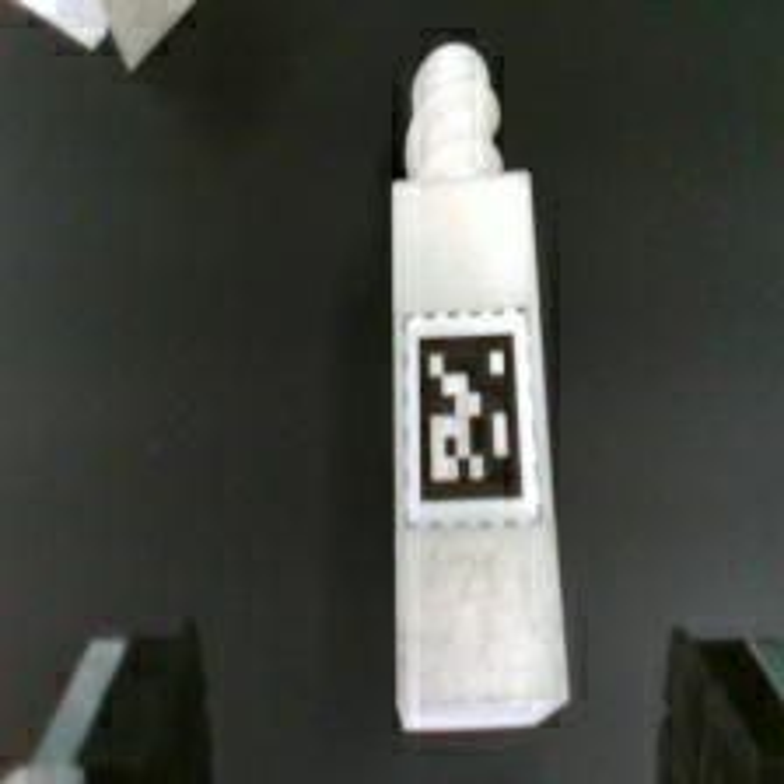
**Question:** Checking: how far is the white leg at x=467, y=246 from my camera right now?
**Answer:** 12 cm.

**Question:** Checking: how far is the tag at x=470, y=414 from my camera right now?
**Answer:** 11 cm.

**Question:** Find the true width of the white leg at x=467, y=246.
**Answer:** 3 cm.

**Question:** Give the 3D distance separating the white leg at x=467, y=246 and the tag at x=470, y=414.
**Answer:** 2 cm.

